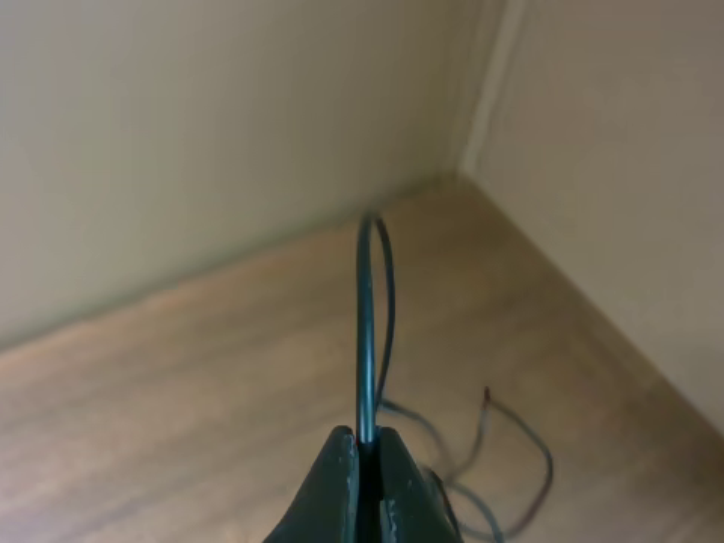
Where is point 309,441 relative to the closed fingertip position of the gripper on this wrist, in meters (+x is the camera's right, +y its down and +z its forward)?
(-0.054, 0.141, 0.411)

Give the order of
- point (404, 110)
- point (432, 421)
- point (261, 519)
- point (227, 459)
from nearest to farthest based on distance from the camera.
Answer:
point (261, 519)
point (227, 459)
point (432, 421)
point (404, 110)

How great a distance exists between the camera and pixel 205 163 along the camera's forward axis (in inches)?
20.48

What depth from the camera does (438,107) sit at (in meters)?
0.644

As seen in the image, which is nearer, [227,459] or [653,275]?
[227,459]

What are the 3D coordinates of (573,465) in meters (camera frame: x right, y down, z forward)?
(0.219, 0.200, 0.501)

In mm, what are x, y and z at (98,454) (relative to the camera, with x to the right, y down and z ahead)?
(-262, 182, 486)

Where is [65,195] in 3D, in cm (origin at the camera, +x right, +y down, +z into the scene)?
(-28.0, -7.2, 46.1)

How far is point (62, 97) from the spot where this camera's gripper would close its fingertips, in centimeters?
42.9

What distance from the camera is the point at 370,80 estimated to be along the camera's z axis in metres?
0.552

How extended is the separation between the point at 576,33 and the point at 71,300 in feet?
2.052

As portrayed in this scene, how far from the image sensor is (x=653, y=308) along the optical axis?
54.6cm

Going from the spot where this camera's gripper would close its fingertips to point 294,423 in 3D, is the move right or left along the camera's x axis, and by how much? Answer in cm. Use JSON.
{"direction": "left", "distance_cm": 7.1}

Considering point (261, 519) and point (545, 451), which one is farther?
point (545, 451)

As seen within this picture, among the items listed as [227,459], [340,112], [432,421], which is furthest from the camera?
[340,112]

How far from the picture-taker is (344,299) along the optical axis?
61.6 centimetres

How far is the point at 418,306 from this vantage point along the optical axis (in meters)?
0.612

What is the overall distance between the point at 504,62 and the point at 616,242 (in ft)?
0.843

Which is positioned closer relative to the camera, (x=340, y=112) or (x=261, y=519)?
(x=261, y=519)

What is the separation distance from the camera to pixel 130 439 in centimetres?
49.7

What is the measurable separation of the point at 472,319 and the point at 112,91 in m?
0.452

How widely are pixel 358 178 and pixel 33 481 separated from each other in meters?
0.491

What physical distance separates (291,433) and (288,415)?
2.0 centimetres

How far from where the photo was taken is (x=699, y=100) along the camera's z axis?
420 millimetres

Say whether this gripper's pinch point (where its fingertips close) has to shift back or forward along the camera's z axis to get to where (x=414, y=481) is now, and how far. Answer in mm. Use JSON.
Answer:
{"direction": "back", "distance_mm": 26}

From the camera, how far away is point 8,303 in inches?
20.32

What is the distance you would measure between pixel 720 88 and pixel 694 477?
382 millimetres
